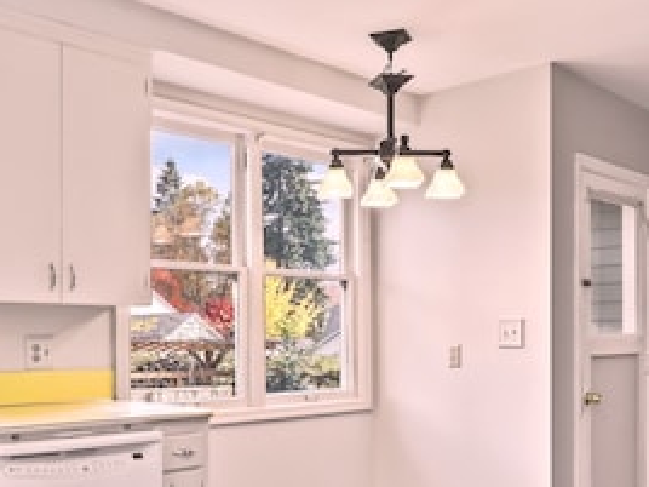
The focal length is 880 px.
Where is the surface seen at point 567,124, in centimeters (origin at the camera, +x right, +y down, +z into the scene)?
(117, -56, 456)

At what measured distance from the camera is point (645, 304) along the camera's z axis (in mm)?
5176

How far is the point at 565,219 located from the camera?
4482 mm

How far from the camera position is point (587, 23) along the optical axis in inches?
154

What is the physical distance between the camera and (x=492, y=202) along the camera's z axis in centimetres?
458

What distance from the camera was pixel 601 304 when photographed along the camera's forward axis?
488 cm

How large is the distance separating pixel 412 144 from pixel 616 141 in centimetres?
106

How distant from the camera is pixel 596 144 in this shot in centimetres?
480

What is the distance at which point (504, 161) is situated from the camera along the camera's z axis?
4547 mm

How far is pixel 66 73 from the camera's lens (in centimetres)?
327

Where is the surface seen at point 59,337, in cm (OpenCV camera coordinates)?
(-108, 38, 348)

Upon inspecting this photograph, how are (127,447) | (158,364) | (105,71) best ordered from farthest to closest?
(158,364)
(105,71)
(127,447)

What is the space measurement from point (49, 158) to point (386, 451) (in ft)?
8.66

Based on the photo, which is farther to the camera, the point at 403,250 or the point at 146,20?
the point at 403,250

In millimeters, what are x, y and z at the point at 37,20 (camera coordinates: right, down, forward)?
(-1040, -798, 3193)

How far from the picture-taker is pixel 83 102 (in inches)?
130

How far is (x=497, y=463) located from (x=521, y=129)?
164cm

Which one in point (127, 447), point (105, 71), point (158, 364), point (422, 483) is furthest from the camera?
point (422, 483)

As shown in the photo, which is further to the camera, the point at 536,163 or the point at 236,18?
the point at 536,163

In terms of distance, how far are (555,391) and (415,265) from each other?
103cm

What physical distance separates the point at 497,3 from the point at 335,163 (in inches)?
37.8

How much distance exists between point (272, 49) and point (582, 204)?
1743 mm

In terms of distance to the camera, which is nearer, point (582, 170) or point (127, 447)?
point (127, 447)
